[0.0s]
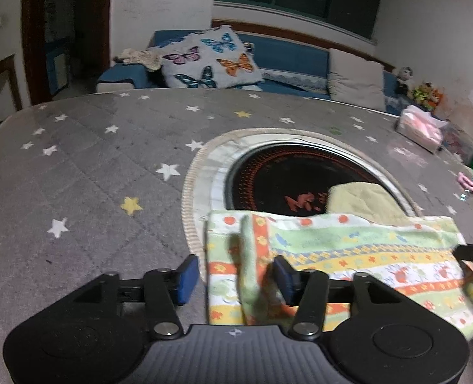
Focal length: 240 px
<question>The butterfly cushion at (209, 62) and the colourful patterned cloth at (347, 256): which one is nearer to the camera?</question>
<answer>the colourful patterned cloth</answer>
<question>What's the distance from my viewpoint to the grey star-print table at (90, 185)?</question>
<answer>21.9 centimetres</answer>
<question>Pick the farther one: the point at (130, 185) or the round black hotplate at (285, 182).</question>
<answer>the round black hotplate at (285, 182)</answer>
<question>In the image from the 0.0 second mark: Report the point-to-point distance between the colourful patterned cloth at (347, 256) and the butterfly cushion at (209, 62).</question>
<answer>139.8 centimetres</answer>
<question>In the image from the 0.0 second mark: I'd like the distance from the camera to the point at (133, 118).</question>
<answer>33.7 centimetres</answer>
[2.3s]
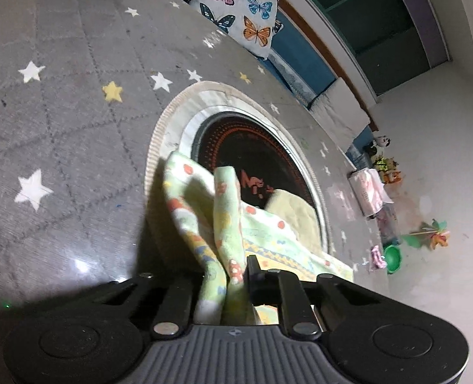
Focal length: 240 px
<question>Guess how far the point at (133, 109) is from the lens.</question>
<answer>17.9 centimetres</answer>
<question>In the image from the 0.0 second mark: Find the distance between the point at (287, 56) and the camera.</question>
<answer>163.2 centimetres</answer>
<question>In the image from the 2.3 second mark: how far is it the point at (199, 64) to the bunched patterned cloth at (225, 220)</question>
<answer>24.0 centimetres</answer>
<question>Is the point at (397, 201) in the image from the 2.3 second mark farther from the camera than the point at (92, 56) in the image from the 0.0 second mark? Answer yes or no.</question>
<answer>no</answer>
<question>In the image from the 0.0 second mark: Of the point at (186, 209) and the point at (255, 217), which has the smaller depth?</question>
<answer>the point at (255, 217)</answer>
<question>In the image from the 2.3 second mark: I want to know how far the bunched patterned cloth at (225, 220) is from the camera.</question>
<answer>13.9 centimetres</answer>
